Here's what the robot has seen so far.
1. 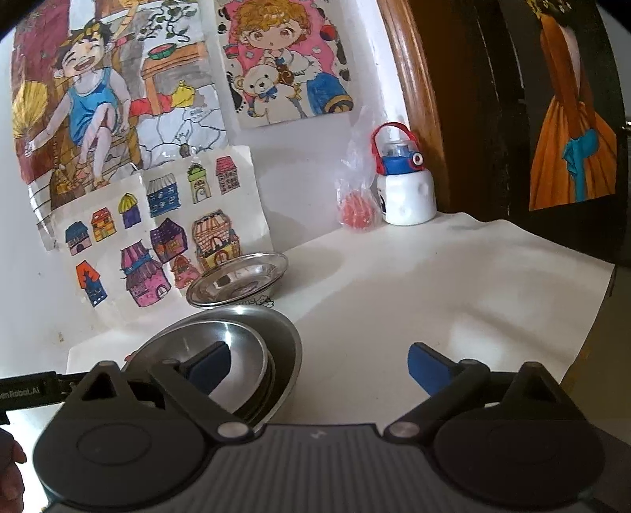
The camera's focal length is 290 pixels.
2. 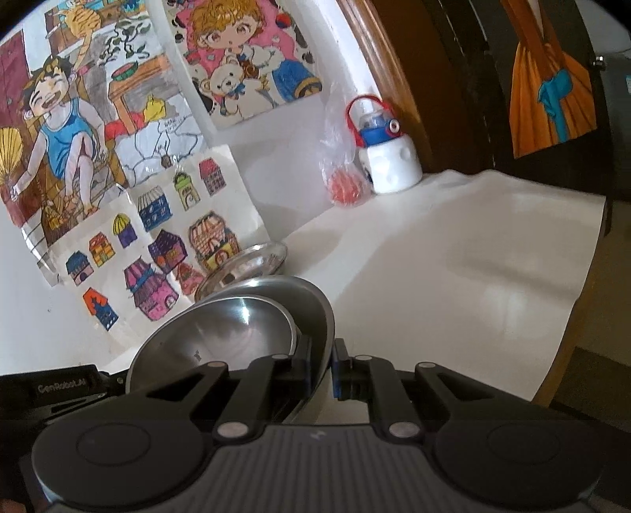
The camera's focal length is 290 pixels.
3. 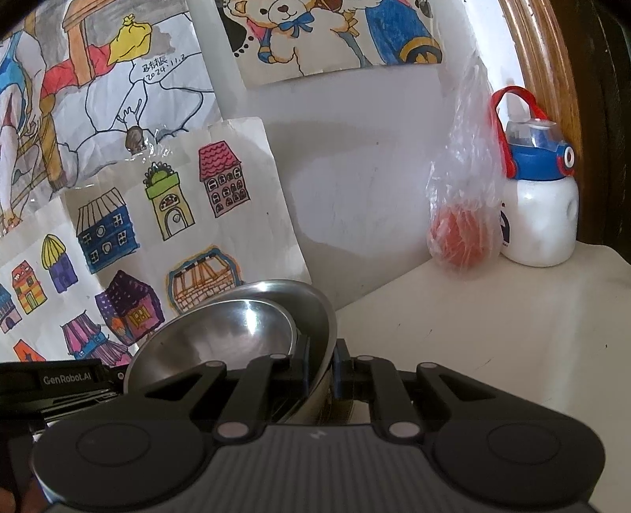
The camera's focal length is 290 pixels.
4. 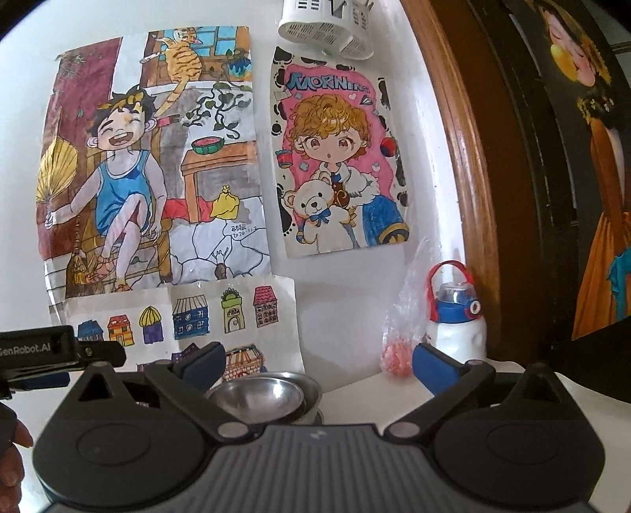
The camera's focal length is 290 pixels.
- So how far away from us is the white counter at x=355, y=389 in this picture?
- 490 mm.
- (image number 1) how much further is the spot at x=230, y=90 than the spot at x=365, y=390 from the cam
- 187 mm.
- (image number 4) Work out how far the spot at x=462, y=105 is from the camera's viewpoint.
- 451 mm.
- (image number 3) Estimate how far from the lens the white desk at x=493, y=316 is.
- 241 mm.
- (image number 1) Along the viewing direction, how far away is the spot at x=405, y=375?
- 240 mm.
